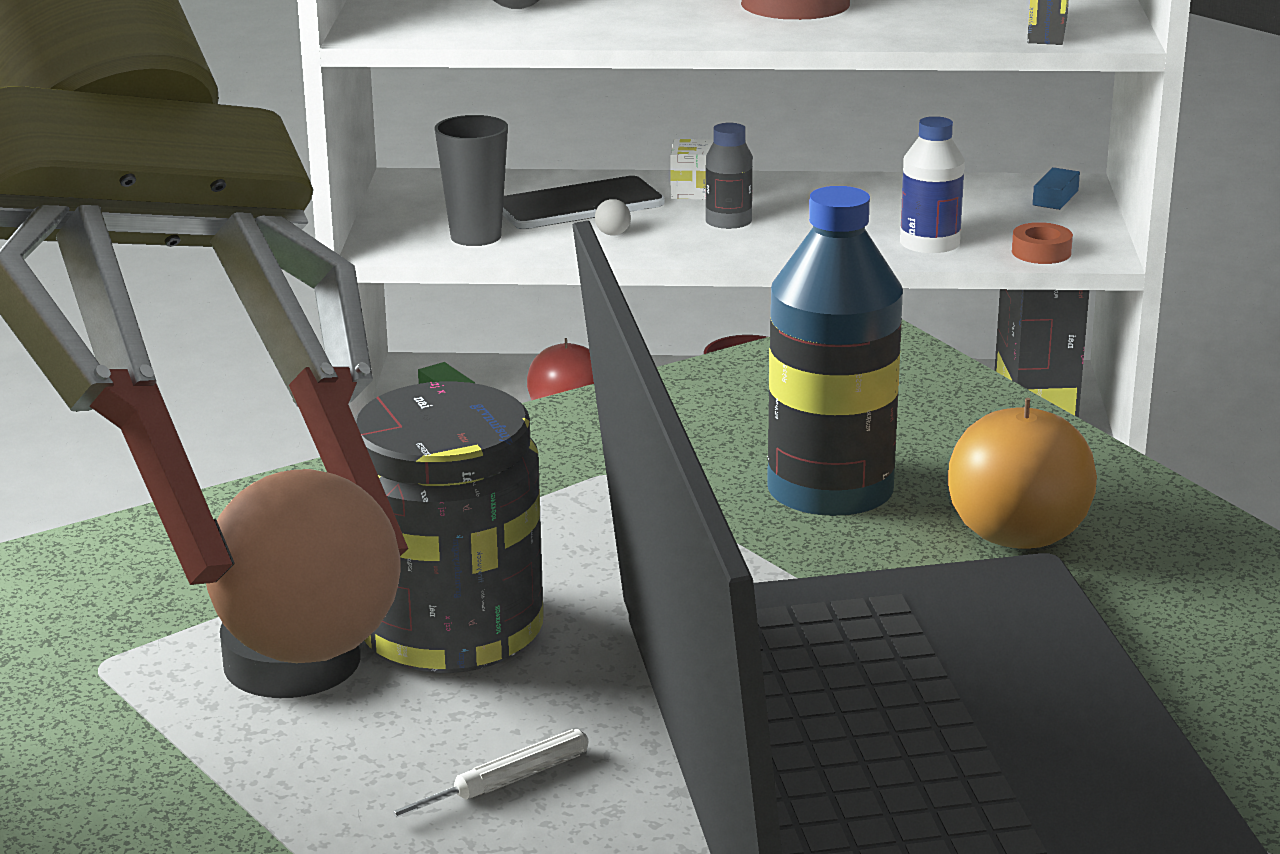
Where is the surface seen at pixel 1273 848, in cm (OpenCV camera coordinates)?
(25.9, 17.3, 95.4)

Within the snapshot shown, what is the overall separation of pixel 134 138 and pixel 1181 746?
53.0 centimetres

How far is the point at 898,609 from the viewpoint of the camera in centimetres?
109.9

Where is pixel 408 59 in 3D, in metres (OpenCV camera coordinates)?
(-0.200, -0.317, 2.013)

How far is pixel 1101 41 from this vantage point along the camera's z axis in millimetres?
2013

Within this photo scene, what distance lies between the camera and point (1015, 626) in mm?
1086

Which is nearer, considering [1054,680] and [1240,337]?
[1054,680]

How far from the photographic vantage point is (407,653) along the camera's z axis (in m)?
1.069

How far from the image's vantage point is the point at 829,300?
1161 millimetres

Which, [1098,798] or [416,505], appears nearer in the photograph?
[1098,798]

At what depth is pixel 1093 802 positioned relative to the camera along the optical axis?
962 mm

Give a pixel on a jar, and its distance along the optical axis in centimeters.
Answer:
(458, 524), 103.6 centimeters

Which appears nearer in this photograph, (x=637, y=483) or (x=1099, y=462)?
(x=637, y=483)

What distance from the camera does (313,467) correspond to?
1264 millimetres

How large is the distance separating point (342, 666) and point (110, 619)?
0.133 metres

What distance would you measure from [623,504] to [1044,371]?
1.216 m

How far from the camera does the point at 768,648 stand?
3.512 ft

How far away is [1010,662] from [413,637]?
0.272 meters

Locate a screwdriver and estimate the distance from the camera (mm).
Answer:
(510, 768), 991 mm
